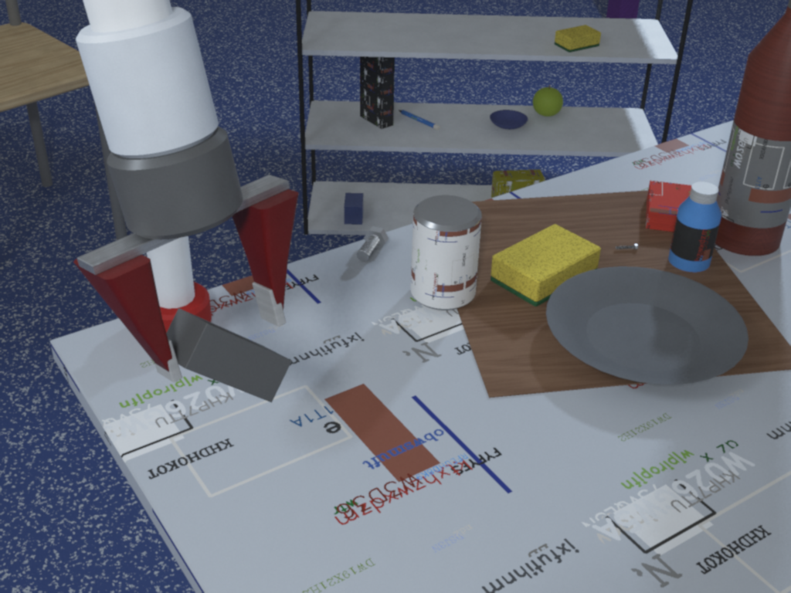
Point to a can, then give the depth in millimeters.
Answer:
(445, 252), 1098 millimeters

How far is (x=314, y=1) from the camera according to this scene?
4133mm

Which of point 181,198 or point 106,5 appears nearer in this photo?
point 106,5

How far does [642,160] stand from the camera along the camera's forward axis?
1459 millimetres

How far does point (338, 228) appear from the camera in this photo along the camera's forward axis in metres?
2.670

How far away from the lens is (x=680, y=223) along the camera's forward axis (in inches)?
47.24

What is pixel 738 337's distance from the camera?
108.3 centimetres

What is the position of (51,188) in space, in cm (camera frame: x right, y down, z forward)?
(-95.2, -30.0, 284.1)

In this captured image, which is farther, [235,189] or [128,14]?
[235,189]

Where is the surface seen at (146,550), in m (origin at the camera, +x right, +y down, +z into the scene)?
(-0.436, 0.444, 1.797)

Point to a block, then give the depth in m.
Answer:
[226,356], 0.629 m

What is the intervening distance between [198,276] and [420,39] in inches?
30.73

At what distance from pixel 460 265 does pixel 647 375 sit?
22.8 cm

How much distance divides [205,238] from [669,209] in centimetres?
158.6

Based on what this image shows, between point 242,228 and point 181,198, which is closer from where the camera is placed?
point 181,198

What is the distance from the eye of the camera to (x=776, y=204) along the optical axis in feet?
3.990

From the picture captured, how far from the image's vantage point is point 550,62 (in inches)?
143.82

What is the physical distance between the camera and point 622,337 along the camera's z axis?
43.52 inches

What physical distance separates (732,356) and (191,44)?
0.709 m
